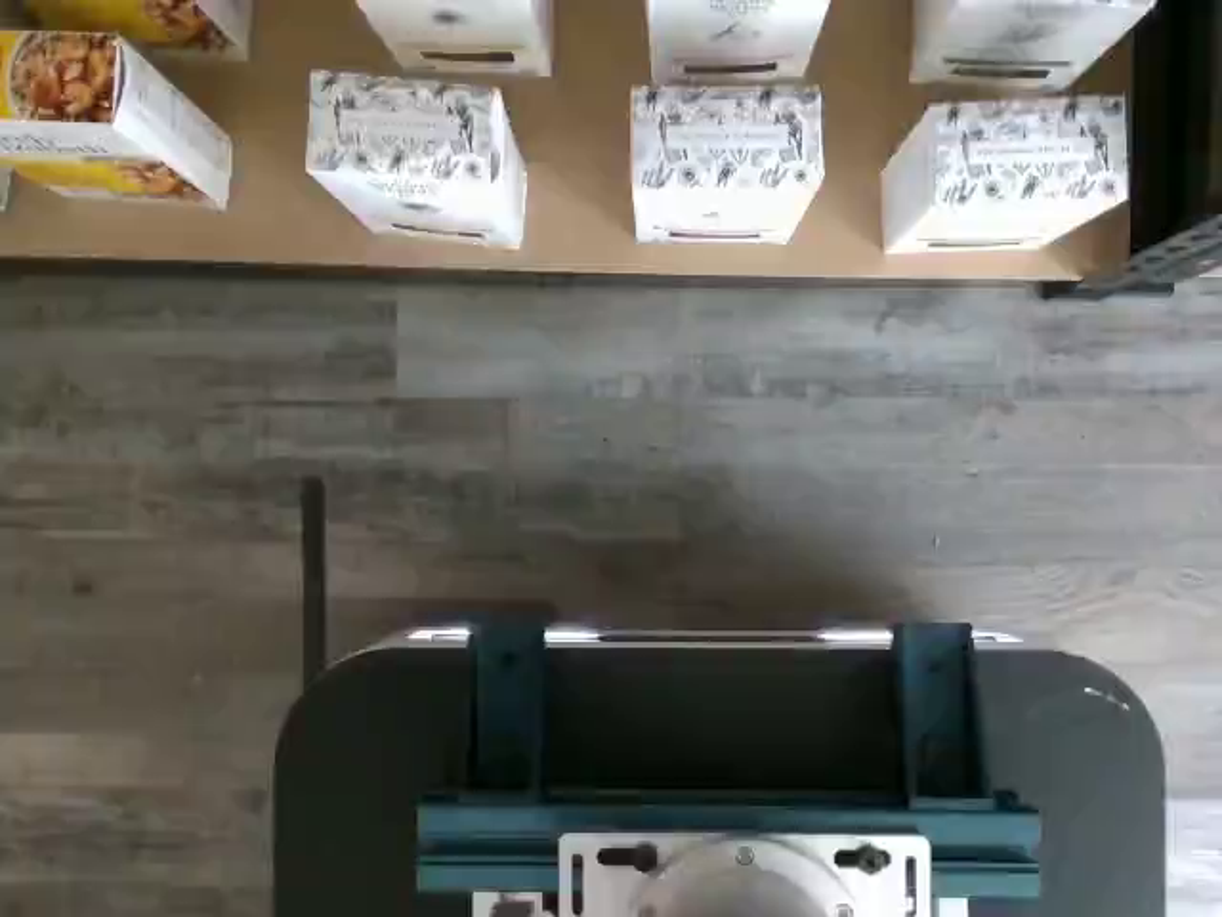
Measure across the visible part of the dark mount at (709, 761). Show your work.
Actual size ~ 49.5 cm
Edges: (275, 761), (1163, 761)
Size in the image = 1163 - 275 = 888 px
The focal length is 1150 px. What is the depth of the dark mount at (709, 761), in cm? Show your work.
Depth = focal length * actual size / size in the image = 1150 * 49.5 / 888 = 64.1 cm
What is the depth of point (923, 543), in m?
0.983
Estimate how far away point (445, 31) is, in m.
0.848
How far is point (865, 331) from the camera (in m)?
0.988
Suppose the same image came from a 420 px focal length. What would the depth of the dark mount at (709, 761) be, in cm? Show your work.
Depth = focal length * actual size / size in the image = 420 * 49.5 / 888 = 23.4 cm
